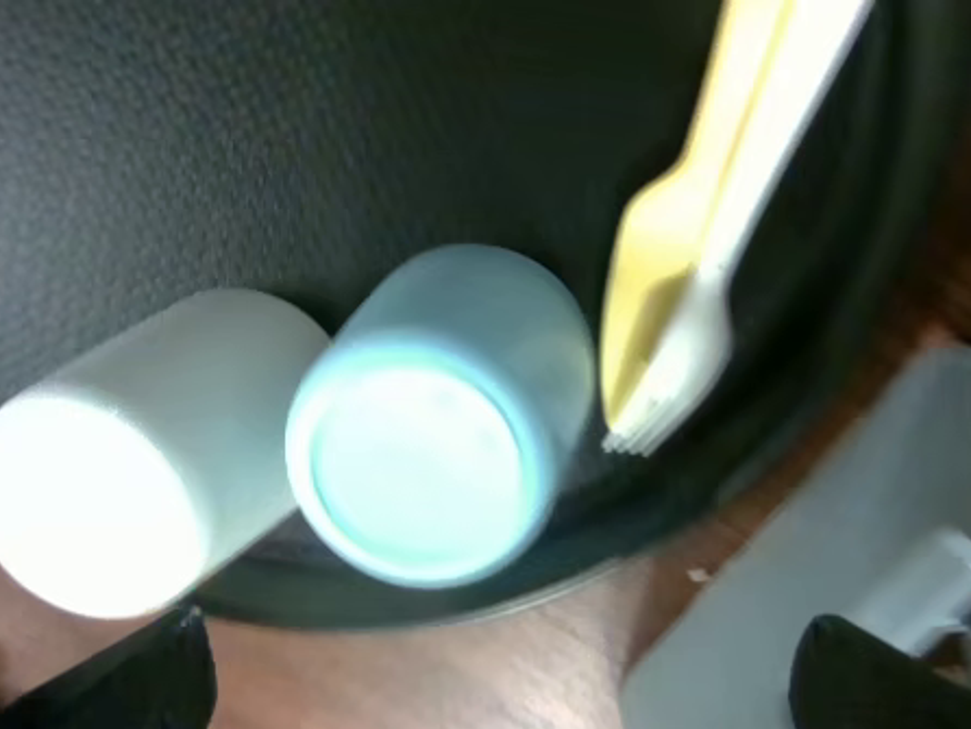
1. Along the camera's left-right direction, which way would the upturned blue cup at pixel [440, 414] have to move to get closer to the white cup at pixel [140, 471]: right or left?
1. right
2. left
2
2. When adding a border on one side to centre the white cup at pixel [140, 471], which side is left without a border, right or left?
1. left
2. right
2
